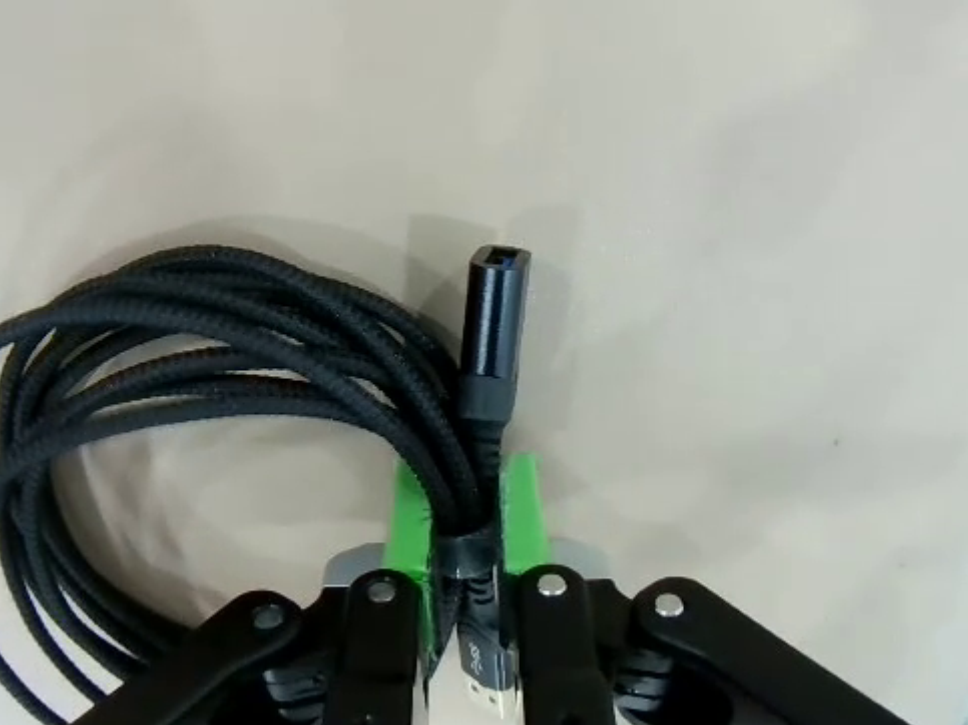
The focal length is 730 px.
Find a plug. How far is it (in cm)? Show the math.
Position in the image: (492, 305)
Edge pixels: (483, 444), (501, 246)
Apparent span = sqrt((501 - 483)**2 + (444 - 246)**2) = 199 px
Physical span ~ 3.8 cm
Depth = focal length * physical span / apparent span = 730 * 3.8 / 199 = 13.9 cm
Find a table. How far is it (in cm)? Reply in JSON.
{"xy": [790, 123], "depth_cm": 14.8}
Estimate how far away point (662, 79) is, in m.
0.142
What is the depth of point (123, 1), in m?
0.122
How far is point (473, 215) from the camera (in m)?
0.145
